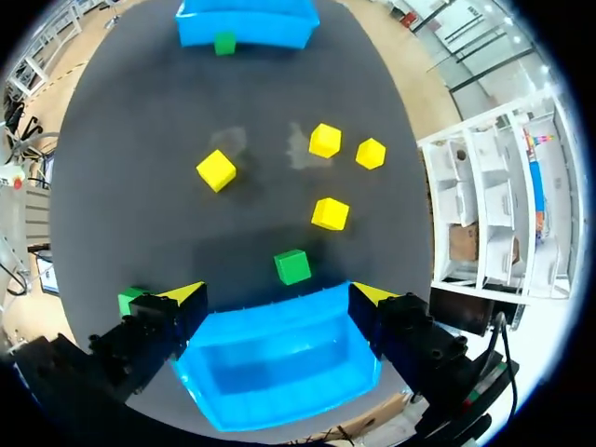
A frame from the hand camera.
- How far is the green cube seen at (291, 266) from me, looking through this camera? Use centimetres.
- Around 20.3 centimetres.
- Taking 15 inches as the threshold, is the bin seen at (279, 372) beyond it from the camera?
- No
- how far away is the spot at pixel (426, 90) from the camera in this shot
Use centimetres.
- Somewhere near 137.5 centimetres.
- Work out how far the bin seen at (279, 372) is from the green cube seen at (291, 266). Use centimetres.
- Roughly 16.7 centimetres in a straight line.
